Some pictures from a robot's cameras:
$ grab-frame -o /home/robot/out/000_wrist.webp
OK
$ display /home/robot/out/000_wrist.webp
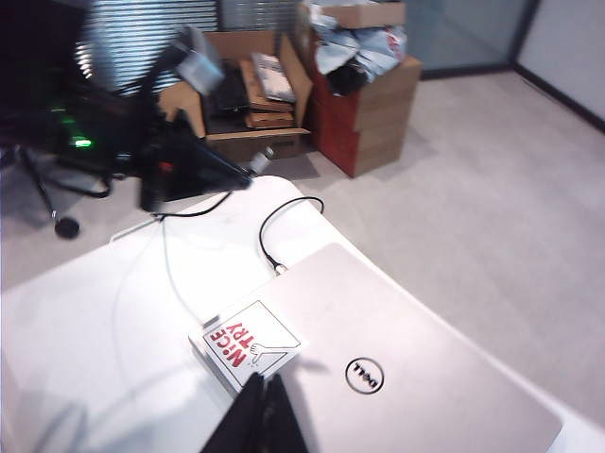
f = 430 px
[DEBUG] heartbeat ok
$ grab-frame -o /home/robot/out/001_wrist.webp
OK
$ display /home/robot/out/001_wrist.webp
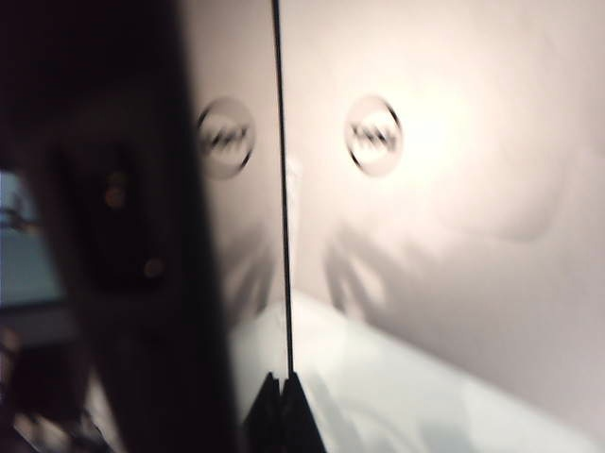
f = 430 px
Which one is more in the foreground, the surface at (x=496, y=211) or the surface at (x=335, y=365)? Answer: surface at (x=496, y=211)
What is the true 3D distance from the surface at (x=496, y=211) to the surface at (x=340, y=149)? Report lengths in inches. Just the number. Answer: 4.3
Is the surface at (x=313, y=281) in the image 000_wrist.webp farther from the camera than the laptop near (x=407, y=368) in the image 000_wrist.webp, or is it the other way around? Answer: surface at (x=313, y=281) in the image 000_wrist.webp
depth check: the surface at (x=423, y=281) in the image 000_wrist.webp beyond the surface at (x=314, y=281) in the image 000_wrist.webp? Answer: Yes.
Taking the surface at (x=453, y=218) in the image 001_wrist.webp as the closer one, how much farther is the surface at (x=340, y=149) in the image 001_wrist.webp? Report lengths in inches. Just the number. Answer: 2.2
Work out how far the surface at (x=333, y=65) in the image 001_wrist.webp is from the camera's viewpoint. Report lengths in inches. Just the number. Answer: 10.9
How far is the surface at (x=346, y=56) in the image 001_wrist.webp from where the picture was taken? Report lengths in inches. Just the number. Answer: 10.6
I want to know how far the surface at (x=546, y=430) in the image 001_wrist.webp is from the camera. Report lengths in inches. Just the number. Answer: 8.3
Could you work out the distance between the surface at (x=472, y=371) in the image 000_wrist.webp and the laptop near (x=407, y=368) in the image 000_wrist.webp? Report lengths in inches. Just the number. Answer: 2.7
